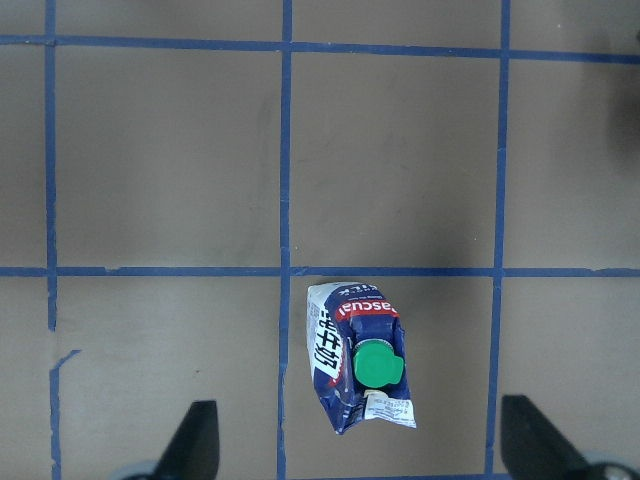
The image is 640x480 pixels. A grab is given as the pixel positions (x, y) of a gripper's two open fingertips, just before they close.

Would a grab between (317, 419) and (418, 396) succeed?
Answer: Yes

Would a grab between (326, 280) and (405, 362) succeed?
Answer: No

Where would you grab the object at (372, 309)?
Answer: [[307, 338], [425, 342]]

